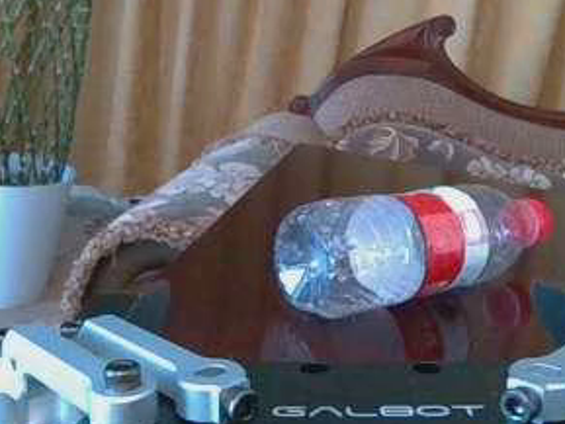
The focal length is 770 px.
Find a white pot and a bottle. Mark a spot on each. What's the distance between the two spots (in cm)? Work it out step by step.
White pot: pixel (4, 229), depth: about 191.6 cm
Bottle: pixel (352, 254), depth: about 40.5 cm
Gap across the image: about 82.1 cm
Depth gap = 191.6 - 40.5 = 151.1 cm
Distance = sqrt(gap across the image^2 + depth gap^2) = sqrt(82.1^2 + 151.1^2) = 172.0 cm
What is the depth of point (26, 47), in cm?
204.6
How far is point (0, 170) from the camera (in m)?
1.983
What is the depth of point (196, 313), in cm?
40.4
